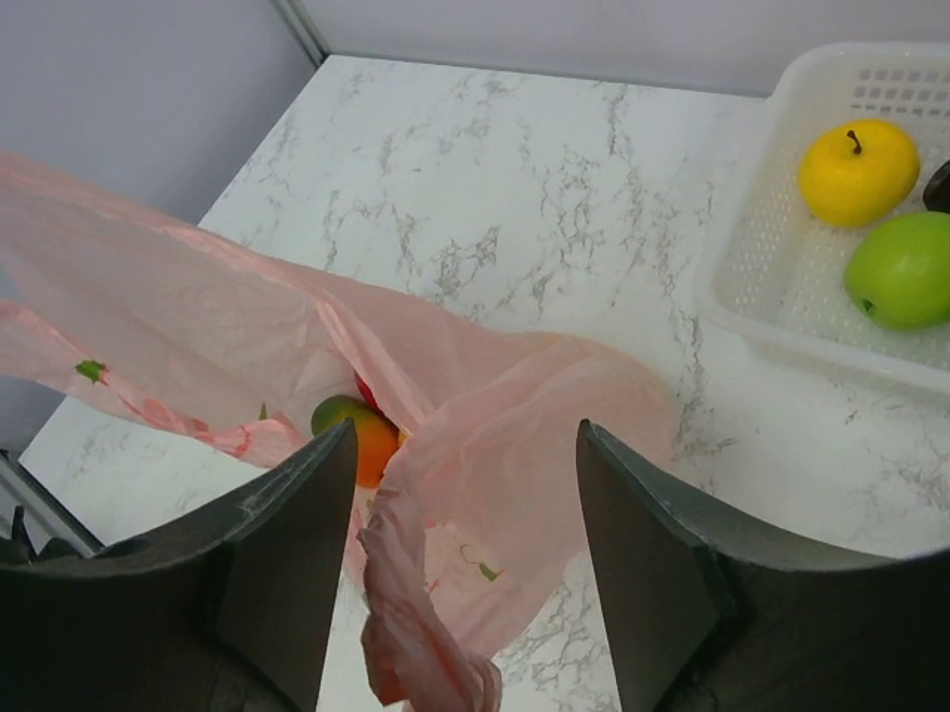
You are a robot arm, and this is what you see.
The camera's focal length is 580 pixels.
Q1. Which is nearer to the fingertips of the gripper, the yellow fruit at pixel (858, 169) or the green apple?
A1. The green apple.

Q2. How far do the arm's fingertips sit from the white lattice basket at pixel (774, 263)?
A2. 420 mm.

